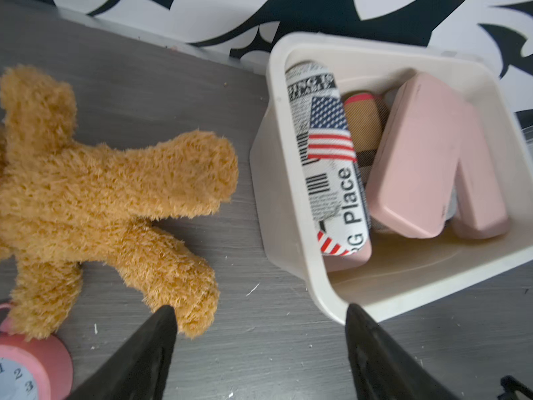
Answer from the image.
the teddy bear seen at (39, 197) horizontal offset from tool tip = Left 17.9 cm.
